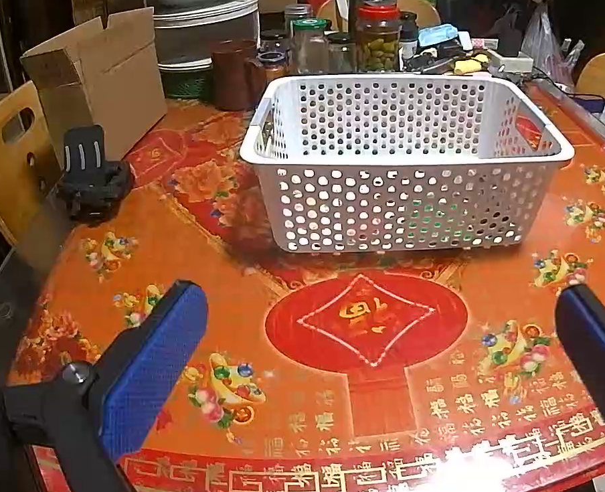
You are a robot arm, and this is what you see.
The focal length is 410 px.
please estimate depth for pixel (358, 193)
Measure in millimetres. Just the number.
348
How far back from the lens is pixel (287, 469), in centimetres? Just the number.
27.3
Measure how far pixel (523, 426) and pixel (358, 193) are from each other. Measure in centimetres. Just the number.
23.9
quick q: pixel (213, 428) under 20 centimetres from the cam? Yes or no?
No.
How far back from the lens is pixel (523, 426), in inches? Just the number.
10.5
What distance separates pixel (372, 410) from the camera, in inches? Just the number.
11.9
